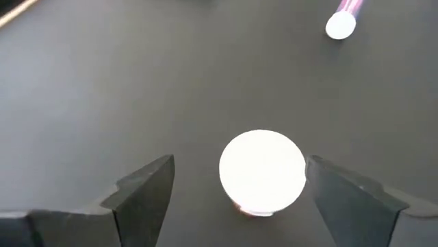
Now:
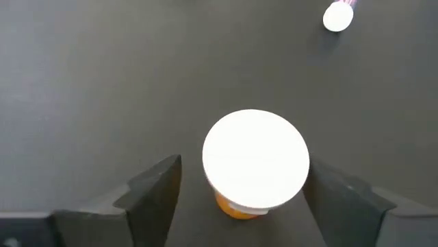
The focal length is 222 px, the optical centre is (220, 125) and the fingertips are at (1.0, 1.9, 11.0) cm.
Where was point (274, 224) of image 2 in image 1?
[281, 224]
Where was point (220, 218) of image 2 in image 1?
[233, 218]
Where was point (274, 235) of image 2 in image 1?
[281, 234]
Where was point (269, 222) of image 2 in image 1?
[276, 222]
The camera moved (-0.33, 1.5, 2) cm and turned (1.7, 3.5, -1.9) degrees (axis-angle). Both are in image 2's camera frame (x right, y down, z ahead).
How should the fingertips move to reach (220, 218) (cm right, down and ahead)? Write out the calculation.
Same point in image 1: (233, 218)
Lens distortion: small
Corrected for the turn = (233, 218) rotated by (-1.7, -3.5, 1.9) degrees = (216, 226)
Parallax in y = 226 - 218 = 8 px, too small to triangulate
Depth by eye ≈ 14.8 cm
Right of the camera = (x - centre x) × depth / focal length = (220 - 220) × 14.8 / 222 = 0.0 cm
Down from the camera = (y - centre y) × depth / focal length = (218 - 125) × 14.8 / 222 = 6.2 cm
From the fingertips = (right, down, depth) - fingertips = (0.0, 6.2, 14.8) - (1.0, 1.9, 11.0) = (-1.0, 4.3, 3.8) cm
Would the fingertips close on that exact spot? no
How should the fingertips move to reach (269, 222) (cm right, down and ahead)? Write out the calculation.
Same point in image 1: (276, 222)
Lens distortion: small
Corrected for the turn = (276, 222) rotated by (-1.7, -3.5, 1.9) degrees = (259, 230)
Parallax in x = 259 - 269 = -10 px
Pixels from centre = 259 - 220 = 39 px
Depth = (focal length × move right - pixels from centre × move ahead) / parallax = (222 × (-0.33) - 39 × 2) / (-10) = (-73.26 - 78) / (-10) = -151.26 / (-10) = 15.1 cm
Right of the camera = (x - centre x) × depth / focal length = (269 - 220) × 15.1 / 222 = 3.3 cm
Down from the camera = (y - centre y) × depth / focal length = (222 - 125) × 15.1 / 222 = 6.6 cm
From the fingertips = (right, down, depth) - fingertips = (3.3, 6.6, 15.1) - (1.0, 1.9, 11.0) = (2.3, 4.7, 4.1) cm
Would the fingertips close on that exact spot? no
